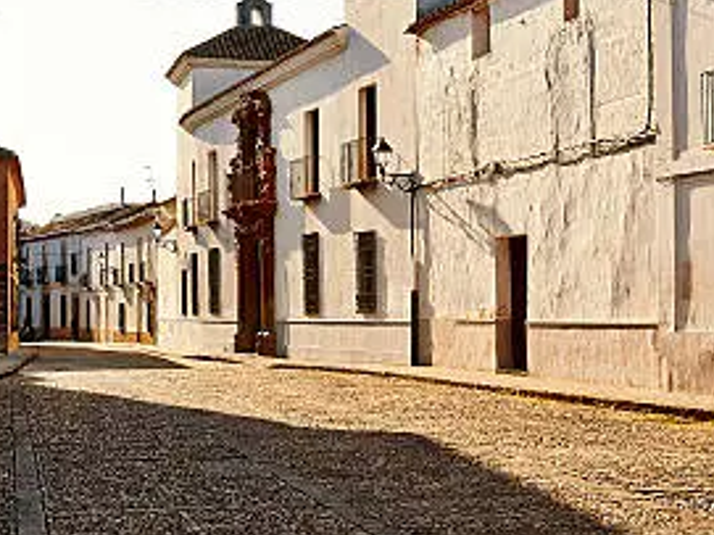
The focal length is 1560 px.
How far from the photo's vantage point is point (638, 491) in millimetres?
9054

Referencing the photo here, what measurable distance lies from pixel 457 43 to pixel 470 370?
18.0 ft

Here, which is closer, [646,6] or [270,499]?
[270,499]

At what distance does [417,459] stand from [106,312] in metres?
63.2

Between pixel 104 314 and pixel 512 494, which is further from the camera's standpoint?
pixel 104 314

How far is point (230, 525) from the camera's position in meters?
7.90

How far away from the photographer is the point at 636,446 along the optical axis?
12146 millimetres

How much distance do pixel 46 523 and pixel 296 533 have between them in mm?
1395

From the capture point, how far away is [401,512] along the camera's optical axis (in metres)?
8.23

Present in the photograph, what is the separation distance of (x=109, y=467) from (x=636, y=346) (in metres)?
10.3

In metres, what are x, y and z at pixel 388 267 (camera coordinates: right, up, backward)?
(0.60, 0.00, -29.46)

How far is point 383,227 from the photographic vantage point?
29.7 meters

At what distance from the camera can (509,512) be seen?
8.19 m

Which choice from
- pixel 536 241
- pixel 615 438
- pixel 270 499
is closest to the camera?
pixel 270 499

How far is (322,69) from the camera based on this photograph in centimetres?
3367

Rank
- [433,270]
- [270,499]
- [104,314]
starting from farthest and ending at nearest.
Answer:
[104,314], [433,270], [270,499]

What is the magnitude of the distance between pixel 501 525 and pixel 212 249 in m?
36.1

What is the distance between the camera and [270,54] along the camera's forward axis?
47938mm

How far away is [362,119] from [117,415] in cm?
1547

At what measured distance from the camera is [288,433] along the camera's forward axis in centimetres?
1362

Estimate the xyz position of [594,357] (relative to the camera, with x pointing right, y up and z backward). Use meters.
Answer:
(3.22, -1.22, -21.05)

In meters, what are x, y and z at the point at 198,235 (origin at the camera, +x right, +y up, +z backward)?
(-4.52, 0.91, -45.19)
